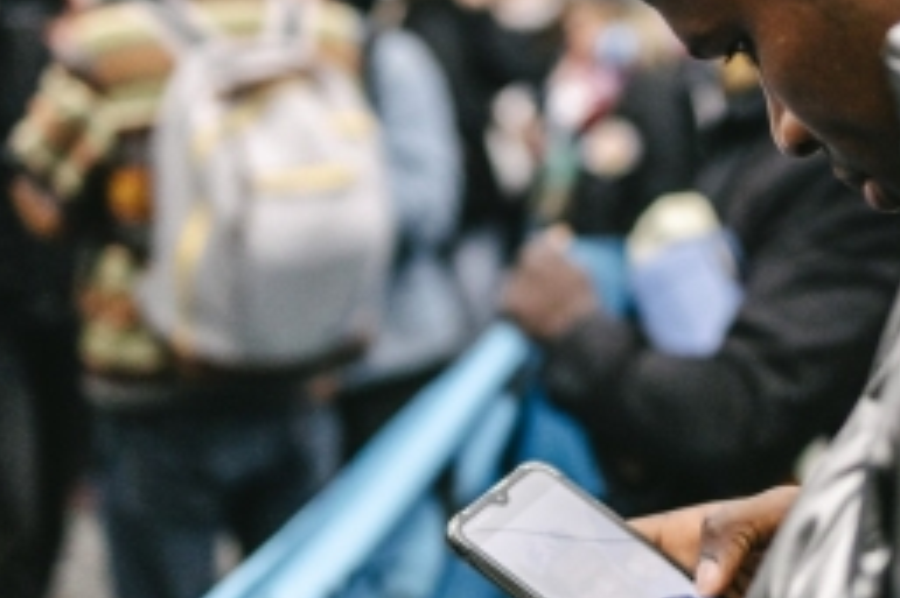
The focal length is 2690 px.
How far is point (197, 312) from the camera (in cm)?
296.0
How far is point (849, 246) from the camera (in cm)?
212.5
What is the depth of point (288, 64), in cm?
303.7
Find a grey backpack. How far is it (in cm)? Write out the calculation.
Pixel: (264, 197)
Endpoints: (267, 1), (281, 368)
Apparent size = √((281 - 267)² + (368 - 1)²) = 367 px
True size ≈ 40.8 cm
Distance = focal length × true size / apparent size = 2690 × 40.8 / 367 = 299.1 cm
